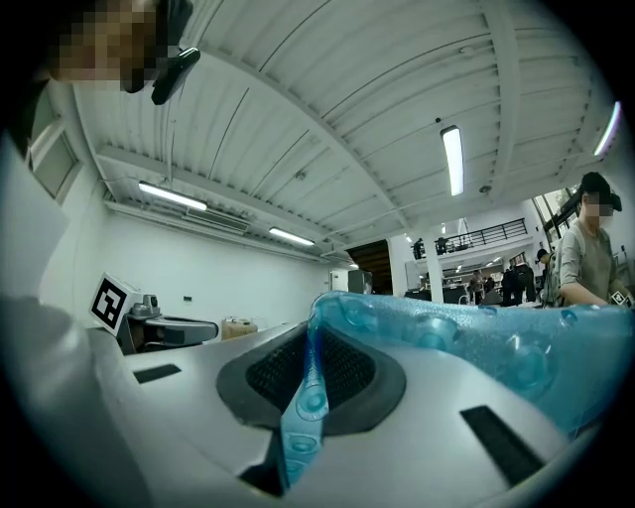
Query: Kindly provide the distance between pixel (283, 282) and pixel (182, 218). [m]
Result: 3.049
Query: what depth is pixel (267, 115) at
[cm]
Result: 115.2
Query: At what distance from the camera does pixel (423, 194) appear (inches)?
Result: 87.6
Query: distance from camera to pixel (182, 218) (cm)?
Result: 244.5
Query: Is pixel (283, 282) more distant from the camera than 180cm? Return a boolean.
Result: true
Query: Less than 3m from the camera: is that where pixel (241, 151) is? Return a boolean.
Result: true
